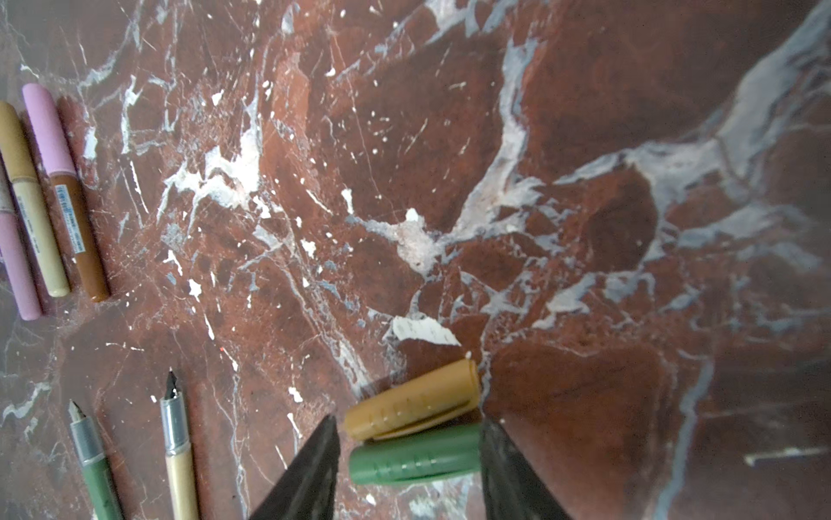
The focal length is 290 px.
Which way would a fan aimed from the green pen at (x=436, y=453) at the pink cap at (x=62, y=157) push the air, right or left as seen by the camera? Left
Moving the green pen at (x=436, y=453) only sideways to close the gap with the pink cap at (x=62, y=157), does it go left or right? Left
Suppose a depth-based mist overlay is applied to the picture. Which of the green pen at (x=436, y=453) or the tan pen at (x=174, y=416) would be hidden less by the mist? The green pen
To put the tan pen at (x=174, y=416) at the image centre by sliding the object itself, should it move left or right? Right
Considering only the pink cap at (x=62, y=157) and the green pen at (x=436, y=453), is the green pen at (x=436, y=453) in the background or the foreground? The foreground
